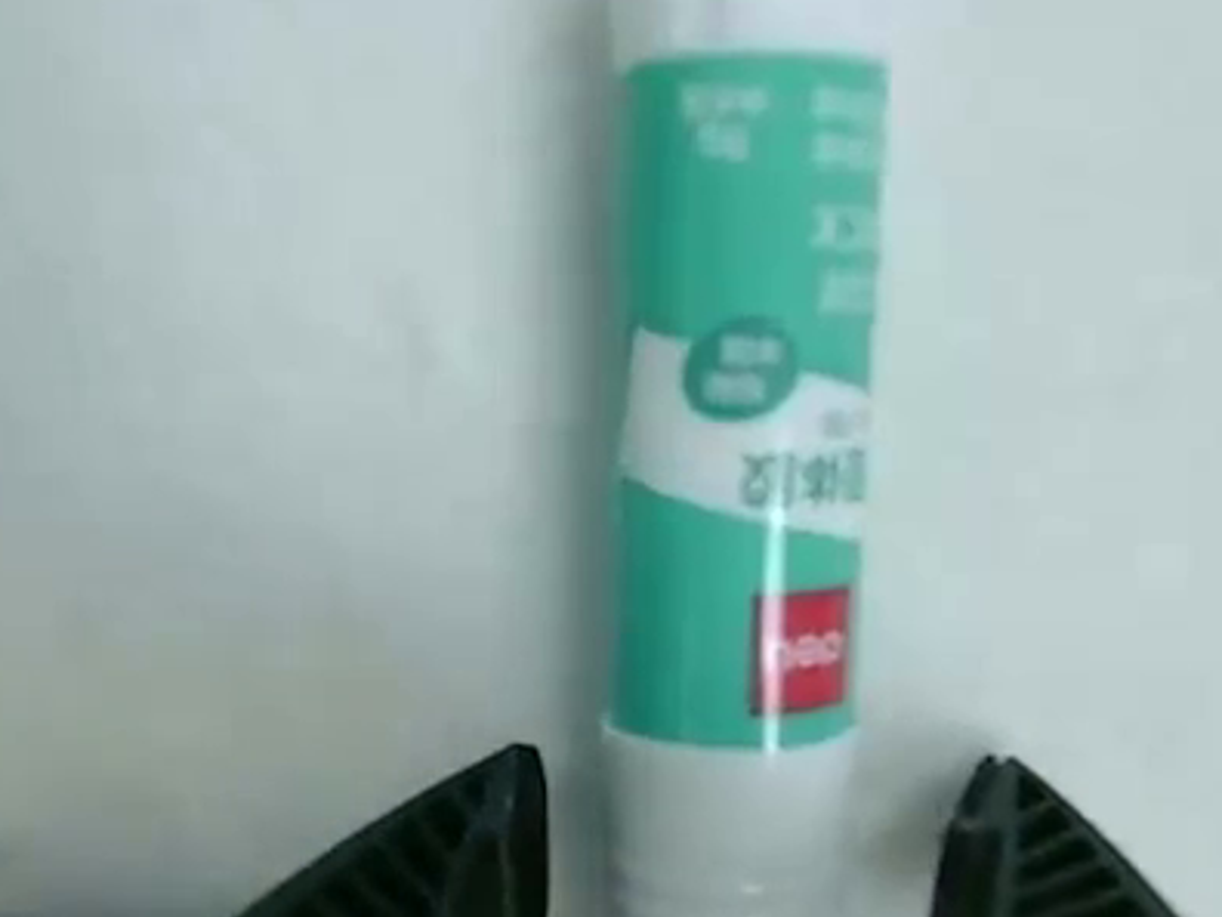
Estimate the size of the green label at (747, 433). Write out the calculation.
True size ≈ 6.0 cm
Edges: (741, 746), (755, 57)
Size in the image = √((755 - 741)² + (746 - 57)²) = 689 px
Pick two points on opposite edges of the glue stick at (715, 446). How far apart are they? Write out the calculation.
True size ≈ 2.3 cm
Edges: (618, 445), (865, 448)
Size in the image = √((865 - 618)² + (448 - 445)²) = 247 px
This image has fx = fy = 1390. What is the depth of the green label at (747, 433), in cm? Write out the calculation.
Depth = focal length · true size / size in the image = 1390 · 6.0 / 689 = 12.1 cm
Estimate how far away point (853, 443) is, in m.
0.127
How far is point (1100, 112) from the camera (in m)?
0.139
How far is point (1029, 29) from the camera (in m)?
0.137
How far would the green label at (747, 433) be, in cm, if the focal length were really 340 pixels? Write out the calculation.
Depth = focal length · true size / size in the image = 340 · 6.0 / 689 = 3.0 cm
